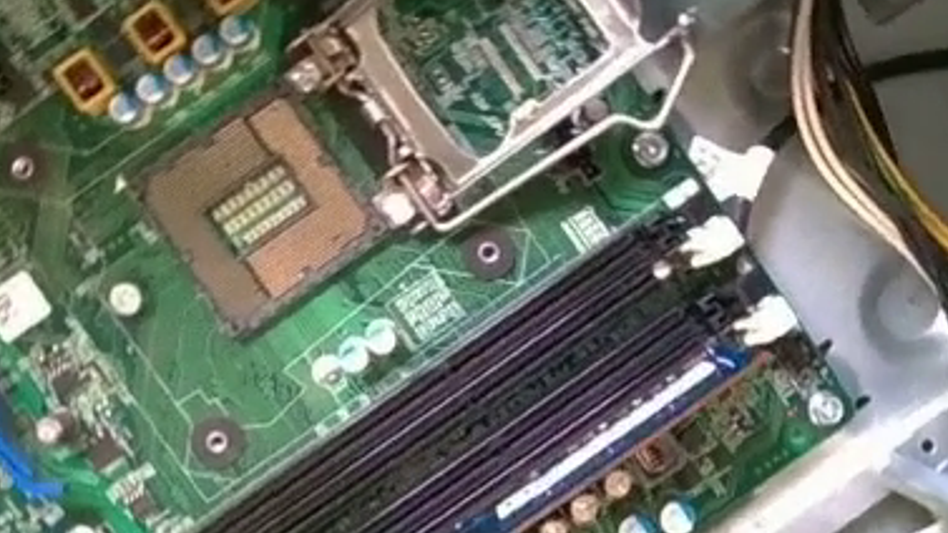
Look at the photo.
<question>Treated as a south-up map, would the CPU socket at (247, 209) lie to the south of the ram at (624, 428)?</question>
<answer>yes</answer>
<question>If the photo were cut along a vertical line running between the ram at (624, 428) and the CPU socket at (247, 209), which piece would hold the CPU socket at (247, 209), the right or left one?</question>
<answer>left</answer>
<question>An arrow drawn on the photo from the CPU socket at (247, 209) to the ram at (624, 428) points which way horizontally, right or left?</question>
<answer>right</answer>
